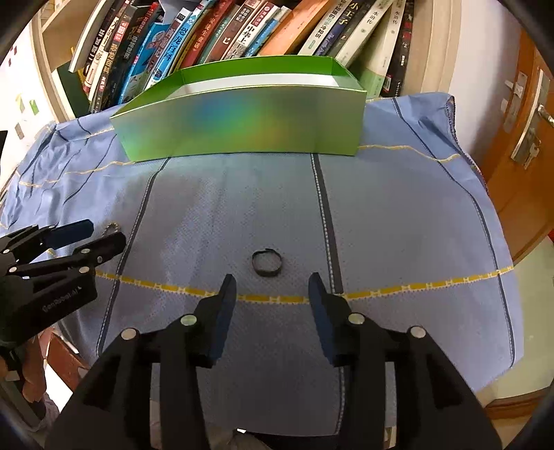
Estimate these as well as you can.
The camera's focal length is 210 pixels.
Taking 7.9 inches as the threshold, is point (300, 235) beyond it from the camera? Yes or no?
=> no
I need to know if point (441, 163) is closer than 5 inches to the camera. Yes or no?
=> no
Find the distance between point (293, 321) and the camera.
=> 4.5 inches
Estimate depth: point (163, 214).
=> 6.8 inches
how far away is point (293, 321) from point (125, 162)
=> 11.2 inches
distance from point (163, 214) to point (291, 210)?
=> 4.4 inches
